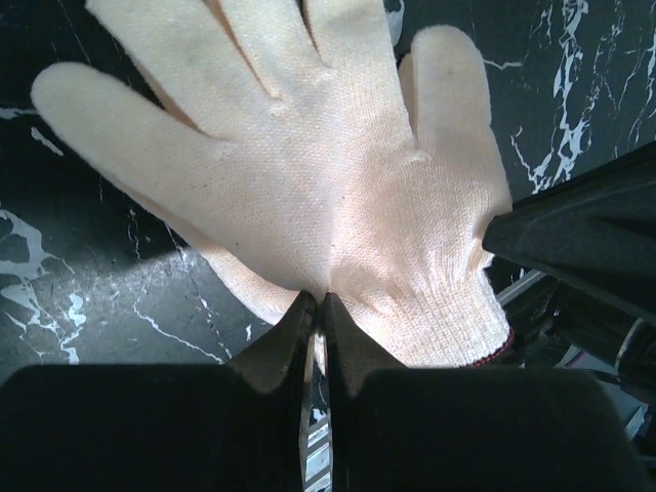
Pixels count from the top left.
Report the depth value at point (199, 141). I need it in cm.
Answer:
12.7cm
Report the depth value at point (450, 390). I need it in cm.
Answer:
3.3cm
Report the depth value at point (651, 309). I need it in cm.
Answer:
12.7cm
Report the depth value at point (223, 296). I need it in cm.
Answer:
18.1cm
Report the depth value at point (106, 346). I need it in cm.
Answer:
16.2cm
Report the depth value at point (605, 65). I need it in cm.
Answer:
26.7cm
